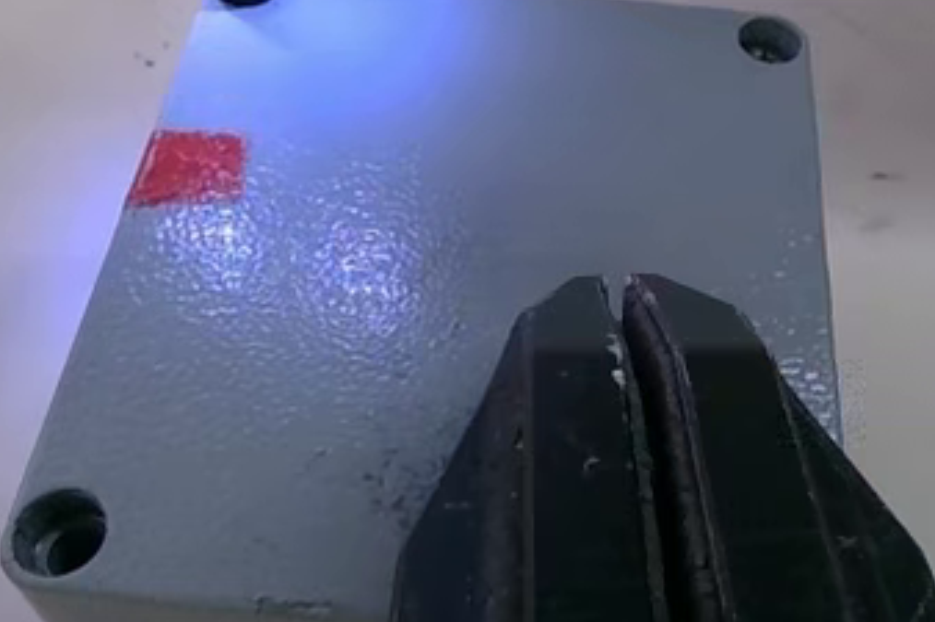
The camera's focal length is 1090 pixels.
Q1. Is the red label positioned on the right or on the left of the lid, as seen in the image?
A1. left

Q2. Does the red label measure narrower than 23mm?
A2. Yes.

